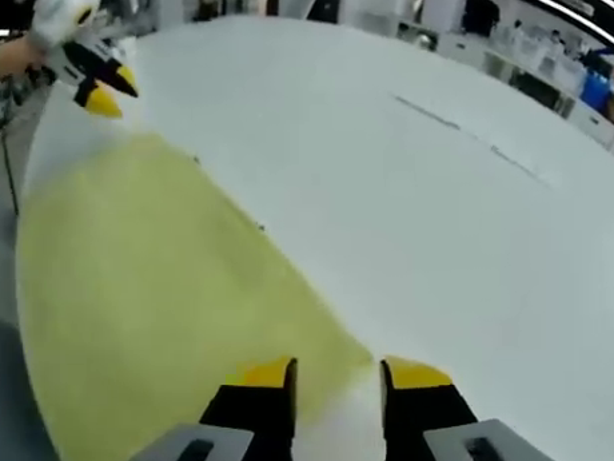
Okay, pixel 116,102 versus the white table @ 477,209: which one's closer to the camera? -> The white table @ 477,209
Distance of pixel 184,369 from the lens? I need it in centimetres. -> 13.7cm
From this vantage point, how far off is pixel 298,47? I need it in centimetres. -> 65.5cm
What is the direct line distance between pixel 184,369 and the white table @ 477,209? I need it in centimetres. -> 27.7cm
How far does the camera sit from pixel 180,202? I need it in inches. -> 9.1in
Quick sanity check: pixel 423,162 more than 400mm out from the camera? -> No
